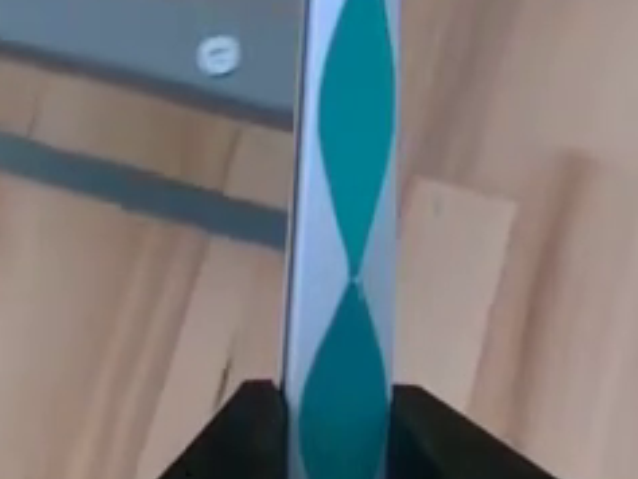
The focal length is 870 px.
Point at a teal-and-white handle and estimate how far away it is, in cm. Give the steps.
Location: (337, 364)
Opposite edges: (292, 225), (394, 228)
Span in pixels = sqrt((394 - 292)^2 + (228 - 225)^2) = 102 px
Real span ≈ 1.1 cm
Depth = focal length * real span / span in pixels = 870 * 1.1 / 102 = 9.4 cm
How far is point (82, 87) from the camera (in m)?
0.363
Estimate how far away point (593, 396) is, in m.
0.324
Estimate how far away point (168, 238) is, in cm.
34.9
